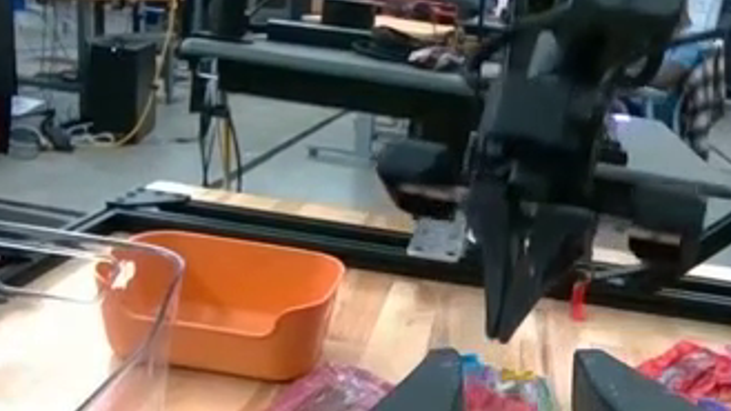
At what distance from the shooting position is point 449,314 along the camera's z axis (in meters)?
0.605

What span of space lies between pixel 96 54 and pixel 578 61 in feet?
14.058

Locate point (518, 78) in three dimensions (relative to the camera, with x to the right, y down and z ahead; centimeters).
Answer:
(7.8, -6.3, 35.9)

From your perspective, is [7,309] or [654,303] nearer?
[7,309]

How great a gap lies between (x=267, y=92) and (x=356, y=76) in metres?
0.139

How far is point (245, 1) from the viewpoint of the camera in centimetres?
110.2

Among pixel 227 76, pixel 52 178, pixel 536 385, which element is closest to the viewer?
pixel 536 385

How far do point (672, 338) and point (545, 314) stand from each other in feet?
0.366

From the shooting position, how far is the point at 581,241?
386 mm

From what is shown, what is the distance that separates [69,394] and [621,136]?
97.2cm

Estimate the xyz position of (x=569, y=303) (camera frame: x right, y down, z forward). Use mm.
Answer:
(190, 91, 647)

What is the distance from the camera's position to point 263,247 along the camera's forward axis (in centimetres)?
55.1

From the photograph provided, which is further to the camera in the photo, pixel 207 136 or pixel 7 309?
pixel 207 136

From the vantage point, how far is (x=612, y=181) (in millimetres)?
381

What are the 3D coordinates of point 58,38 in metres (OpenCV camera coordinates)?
(-1.921, -1.048, 4.911)

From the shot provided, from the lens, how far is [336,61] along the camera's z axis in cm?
104.9

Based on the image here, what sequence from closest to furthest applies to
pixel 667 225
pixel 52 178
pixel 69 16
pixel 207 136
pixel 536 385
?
pixel 667 225 → pixel 536 385 → pixel 207 136 → pixel 52 178 → pixel 69 16

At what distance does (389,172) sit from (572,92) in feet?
0.406

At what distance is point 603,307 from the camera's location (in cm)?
64.2

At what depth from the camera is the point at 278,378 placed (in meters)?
0.473

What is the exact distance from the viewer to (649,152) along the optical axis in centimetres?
108.4

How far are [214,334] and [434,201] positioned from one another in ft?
0.531

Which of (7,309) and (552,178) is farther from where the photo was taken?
(7,309)
